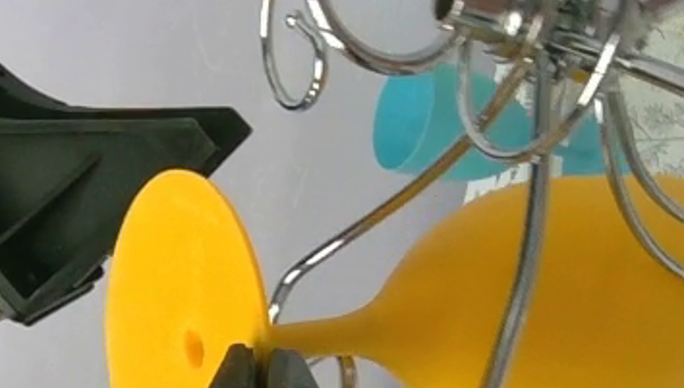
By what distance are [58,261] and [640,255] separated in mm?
180

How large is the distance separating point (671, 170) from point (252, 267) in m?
0.488

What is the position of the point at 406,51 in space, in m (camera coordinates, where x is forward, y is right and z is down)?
(0.810, 0.059, -0.133)

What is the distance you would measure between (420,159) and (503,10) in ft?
1.268

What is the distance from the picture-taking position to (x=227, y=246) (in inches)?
6.08

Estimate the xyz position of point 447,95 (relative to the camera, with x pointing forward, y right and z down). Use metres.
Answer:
(0.551, 0.066, -0.062)

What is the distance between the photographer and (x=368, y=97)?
0.803 m

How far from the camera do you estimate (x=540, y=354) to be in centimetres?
19.2

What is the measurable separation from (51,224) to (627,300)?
18.0 centimetres

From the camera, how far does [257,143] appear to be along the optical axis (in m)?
0.770

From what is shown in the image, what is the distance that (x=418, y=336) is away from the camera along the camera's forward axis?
0.177m

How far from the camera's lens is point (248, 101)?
0.763 meters

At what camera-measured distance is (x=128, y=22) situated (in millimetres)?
717

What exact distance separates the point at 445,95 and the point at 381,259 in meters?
0.307

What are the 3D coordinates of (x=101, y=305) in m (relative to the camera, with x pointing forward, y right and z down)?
(0.733, -0.217, 0.101)

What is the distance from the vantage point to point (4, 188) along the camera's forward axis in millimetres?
273

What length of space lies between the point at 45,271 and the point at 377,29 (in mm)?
571

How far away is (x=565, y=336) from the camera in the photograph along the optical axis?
0.638 ft
